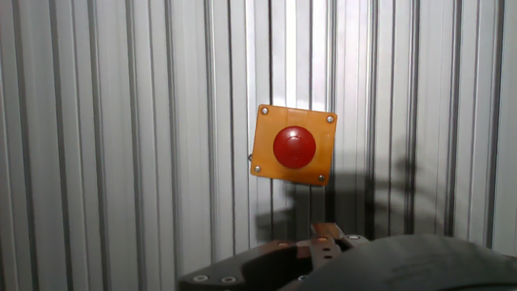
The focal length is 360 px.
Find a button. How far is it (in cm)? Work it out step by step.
Location: (295, 142)
Opposite edges: (273, 147), (315, 147)
Size in the image = 315 - 273 = 42 px
Actual size ≈ 3.9 cm
Depth = focal length × actual size / size in the image = 360 × 3.9 / 42 = 33.4 cm
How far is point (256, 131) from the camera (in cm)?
36.1
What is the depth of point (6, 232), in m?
0.45
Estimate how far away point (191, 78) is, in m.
0.42
